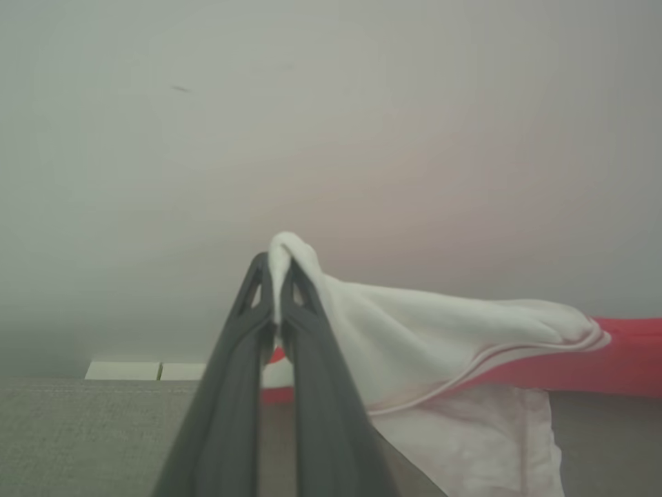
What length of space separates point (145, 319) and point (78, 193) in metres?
0.165

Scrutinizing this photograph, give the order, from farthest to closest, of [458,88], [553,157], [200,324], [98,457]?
[200,324]
[553,157]
[458,88]
[98,457]

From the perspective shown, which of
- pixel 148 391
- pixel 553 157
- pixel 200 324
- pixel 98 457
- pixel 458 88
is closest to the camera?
pixel 98 457

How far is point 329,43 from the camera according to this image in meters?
0.239

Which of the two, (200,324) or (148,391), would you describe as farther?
(200,324)

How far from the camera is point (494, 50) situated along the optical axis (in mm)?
254

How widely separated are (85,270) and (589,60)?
1.611ft

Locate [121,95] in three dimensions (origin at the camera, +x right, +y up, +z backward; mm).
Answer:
(-163, 119, -241)

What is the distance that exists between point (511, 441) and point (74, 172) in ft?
1.355

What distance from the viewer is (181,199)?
0.298 m

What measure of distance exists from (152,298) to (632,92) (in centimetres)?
48.8

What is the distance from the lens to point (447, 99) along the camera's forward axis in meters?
0.272

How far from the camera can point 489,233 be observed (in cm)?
35.5

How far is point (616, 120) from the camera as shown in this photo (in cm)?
29.8

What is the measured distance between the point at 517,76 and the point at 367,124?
0.118m

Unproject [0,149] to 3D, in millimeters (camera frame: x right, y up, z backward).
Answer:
(-285, 85, -252)

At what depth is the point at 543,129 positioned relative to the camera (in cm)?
29.5

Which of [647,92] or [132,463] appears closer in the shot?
[132,463]

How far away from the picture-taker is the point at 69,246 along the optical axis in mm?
314

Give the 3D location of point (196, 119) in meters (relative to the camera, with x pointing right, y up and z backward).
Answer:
(-0.108, 0.104, -0.258)

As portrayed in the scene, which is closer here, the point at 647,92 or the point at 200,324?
the point at 647,92

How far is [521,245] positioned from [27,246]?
1.661ft

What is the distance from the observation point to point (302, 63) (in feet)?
0.800
